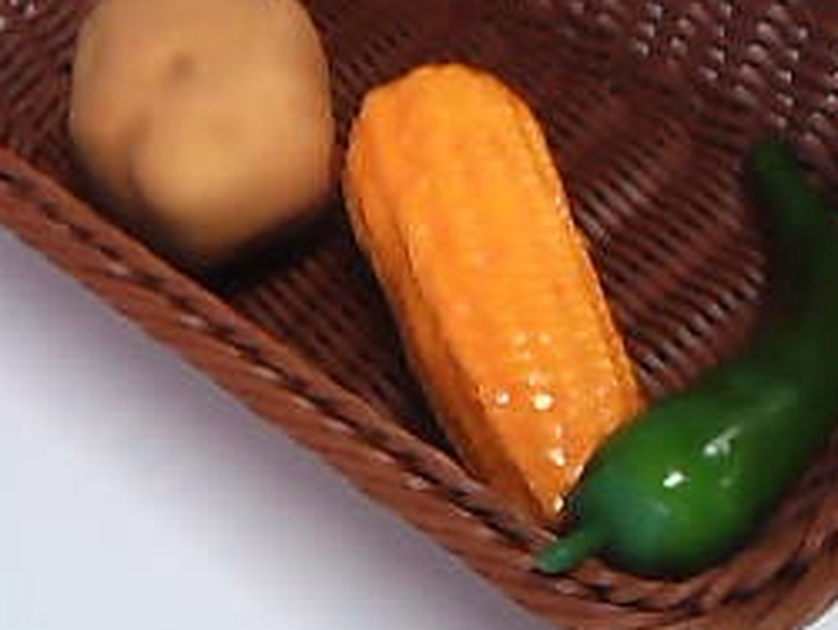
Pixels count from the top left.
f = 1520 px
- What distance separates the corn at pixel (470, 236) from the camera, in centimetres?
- Approximately 33.2 centimetres.
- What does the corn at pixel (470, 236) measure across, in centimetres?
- Approximately 4.4 centimetres.
